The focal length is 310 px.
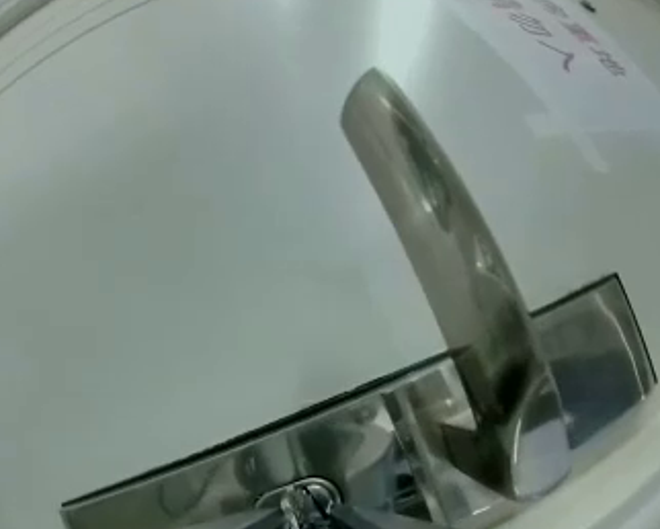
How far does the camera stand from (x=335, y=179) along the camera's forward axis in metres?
0.168

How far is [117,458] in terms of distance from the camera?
0.110 metres

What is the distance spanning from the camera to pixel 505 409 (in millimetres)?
65

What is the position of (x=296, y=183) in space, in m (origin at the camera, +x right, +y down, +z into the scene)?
(-0.017, -0.043, 0.167)

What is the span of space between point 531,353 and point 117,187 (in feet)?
0.708

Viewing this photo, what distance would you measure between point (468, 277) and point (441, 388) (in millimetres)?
61

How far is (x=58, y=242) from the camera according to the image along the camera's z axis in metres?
0.158

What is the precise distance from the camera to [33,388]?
12.2cm

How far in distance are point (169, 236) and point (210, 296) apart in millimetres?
43

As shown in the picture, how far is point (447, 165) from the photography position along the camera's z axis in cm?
8.5

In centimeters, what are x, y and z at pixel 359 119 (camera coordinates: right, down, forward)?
(0.9, -4.5, 9.7)

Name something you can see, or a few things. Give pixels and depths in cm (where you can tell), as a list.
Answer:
- key (306, 505)
- lever handle (443, 265): 8.1 cm
- metal lock plate (171, 486): 10.0 cm

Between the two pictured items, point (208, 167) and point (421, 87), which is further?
point (421, 87)

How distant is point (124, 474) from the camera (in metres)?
0.106

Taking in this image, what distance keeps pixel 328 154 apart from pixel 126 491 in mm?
199

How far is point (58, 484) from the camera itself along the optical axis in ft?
0.332

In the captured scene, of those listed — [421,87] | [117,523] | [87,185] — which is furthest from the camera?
[421,87]
